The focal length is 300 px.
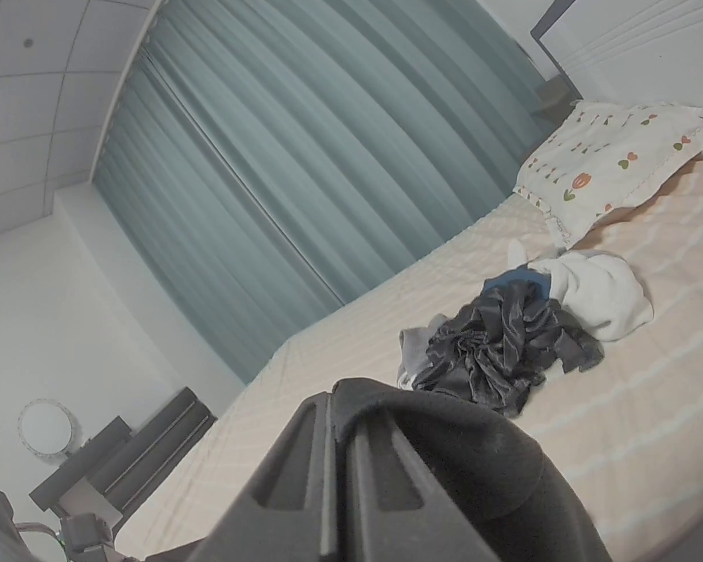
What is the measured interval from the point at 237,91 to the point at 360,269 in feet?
4.531

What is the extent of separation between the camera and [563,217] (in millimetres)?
578

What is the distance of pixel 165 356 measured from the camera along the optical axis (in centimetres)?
244.7

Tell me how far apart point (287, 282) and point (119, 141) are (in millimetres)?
2103

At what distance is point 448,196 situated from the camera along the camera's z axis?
149.4 cm

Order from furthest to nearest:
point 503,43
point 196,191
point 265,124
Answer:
point 196,191
point 265,124
point 503,43

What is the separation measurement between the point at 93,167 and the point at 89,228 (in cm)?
68.0

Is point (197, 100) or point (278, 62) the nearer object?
point (278, 62)

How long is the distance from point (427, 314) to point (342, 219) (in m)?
1.037

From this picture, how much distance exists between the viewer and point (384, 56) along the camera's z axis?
1246 mm

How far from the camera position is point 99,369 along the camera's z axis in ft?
7.187

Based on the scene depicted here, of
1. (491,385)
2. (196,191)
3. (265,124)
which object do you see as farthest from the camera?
(196,191)

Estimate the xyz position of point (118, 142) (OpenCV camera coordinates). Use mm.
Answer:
(-2170, -1231, 2082)

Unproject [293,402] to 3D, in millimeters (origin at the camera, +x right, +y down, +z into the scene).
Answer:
(-192, 418, 984)

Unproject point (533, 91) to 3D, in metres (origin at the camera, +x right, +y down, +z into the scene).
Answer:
(0.901, -0.877, 1.131)

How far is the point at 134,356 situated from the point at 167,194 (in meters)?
1.640

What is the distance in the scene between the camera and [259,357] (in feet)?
8.637

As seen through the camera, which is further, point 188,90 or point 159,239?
point 159,239

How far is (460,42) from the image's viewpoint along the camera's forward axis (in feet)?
3.664

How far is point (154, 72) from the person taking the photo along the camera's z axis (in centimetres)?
163.7

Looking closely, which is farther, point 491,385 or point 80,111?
point 80,111

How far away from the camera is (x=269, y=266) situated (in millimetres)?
2095

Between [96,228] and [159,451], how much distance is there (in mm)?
2203
